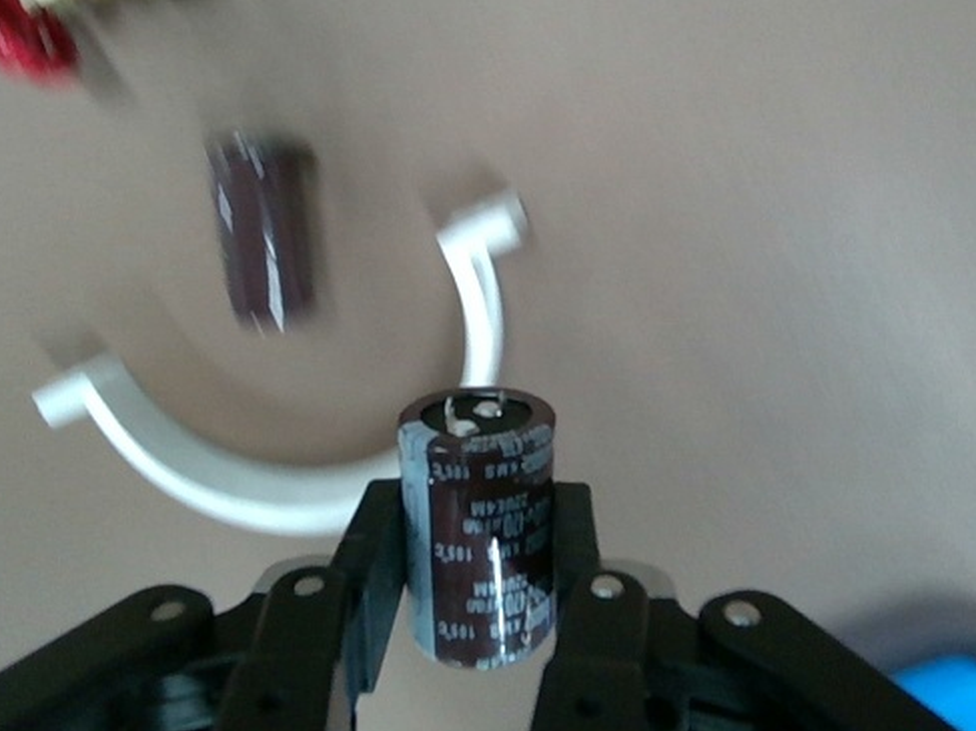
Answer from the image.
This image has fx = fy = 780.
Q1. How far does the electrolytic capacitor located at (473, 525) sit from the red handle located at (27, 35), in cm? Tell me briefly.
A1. Looks like 20.7 centimeters.

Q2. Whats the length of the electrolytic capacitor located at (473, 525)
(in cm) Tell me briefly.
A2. 5.2 centimeters, roughly.

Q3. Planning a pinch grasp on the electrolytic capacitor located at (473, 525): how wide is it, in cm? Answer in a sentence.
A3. It measures about 2.8 centimeters.

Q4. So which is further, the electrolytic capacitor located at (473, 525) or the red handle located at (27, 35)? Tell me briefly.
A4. The red handle.

